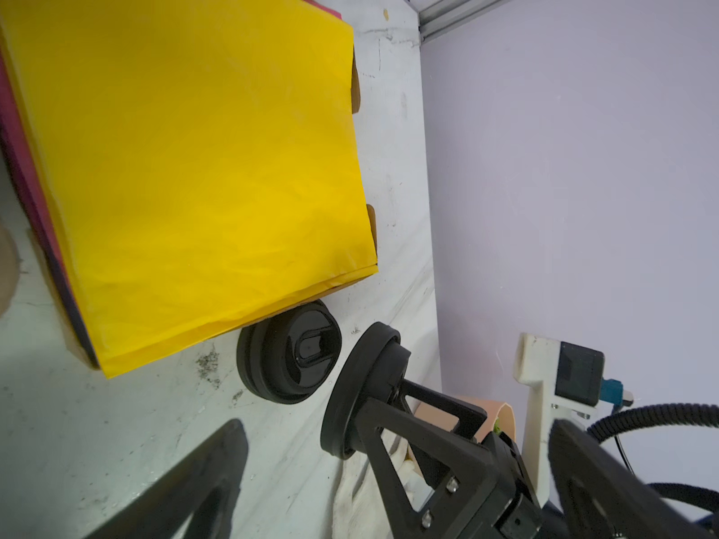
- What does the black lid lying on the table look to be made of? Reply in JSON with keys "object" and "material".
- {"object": "black lid", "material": "plastic"}
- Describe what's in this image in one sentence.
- A black robot gripper holds a round black part over a scuffed white table, next to a black lid and a large flat yellow item, with a pale wall behind.
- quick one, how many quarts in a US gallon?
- 4 quarts
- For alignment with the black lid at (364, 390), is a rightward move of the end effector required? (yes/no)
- No.
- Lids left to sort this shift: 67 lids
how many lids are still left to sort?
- There are 67 lids left to sort.
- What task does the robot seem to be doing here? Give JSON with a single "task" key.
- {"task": "handling round black lid-like parts on a table"}
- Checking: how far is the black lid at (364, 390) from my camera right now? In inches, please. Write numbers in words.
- Eight inches.
